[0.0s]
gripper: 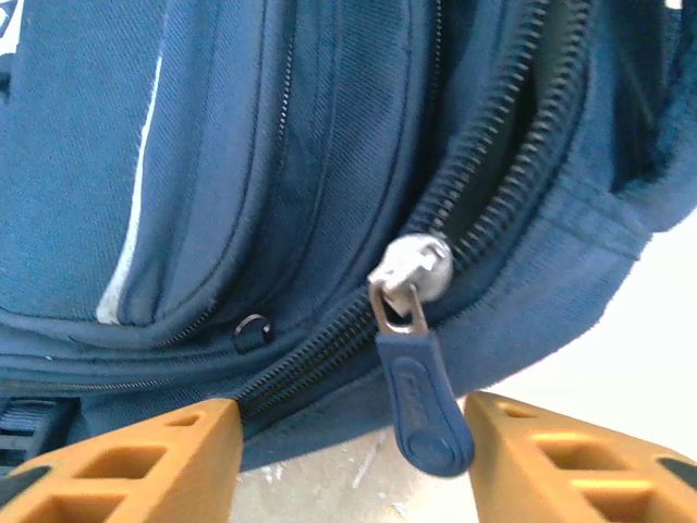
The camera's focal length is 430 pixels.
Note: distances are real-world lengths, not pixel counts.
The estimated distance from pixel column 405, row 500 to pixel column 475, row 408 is 10 centimetres.
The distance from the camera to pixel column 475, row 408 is 8 centimetres.
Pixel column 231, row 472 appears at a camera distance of 8 centimetres.
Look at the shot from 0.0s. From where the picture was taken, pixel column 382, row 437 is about 16 centimetres away.
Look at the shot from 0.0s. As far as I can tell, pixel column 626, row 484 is 6 centimetres from the camera.
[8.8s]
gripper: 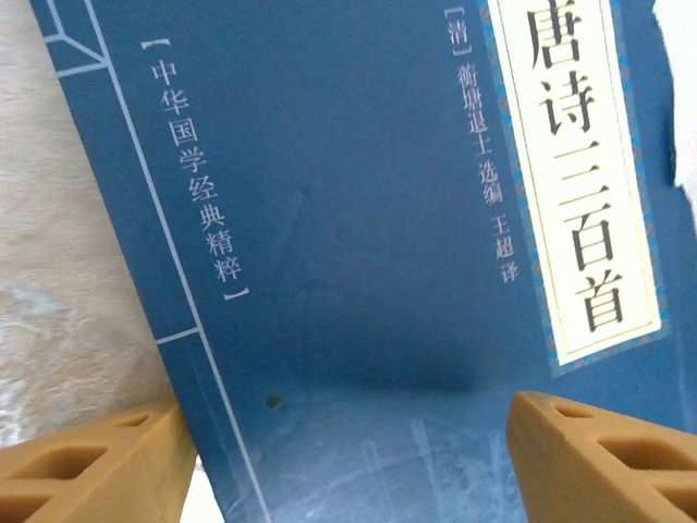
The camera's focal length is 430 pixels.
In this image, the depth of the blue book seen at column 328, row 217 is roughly 8 centimetres.
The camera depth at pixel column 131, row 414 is 8 centimetres.
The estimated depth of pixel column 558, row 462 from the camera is 7 centimetres.
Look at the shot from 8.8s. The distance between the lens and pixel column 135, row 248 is 7 centimetres.
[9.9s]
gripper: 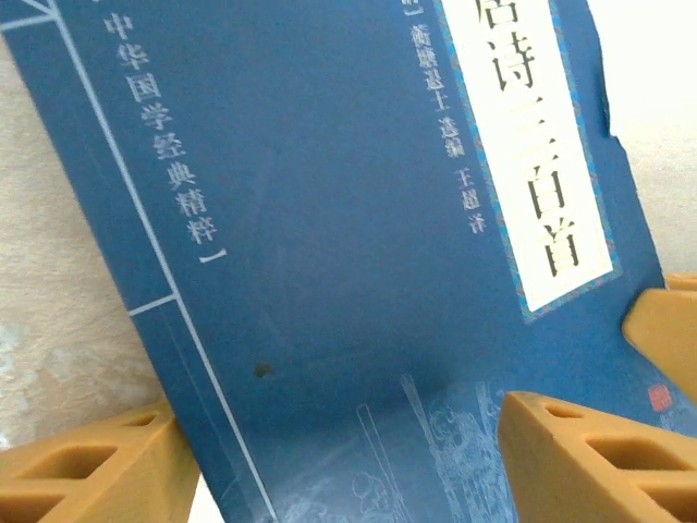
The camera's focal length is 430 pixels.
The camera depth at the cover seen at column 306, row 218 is 9 centimetres.
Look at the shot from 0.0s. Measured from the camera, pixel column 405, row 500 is 16 centimetres away.
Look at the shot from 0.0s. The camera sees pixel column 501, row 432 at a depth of 7 centimetres.
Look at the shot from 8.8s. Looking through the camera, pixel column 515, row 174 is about 9 centimetres away.
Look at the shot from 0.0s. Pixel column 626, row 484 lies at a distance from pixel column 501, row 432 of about 2 centimetres.
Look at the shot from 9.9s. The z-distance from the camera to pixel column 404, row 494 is 10 centimetres.
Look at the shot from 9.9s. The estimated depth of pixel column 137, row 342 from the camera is 9 centimetres.
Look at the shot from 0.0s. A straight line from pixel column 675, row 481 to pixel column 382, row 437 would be 12 centimetres long.
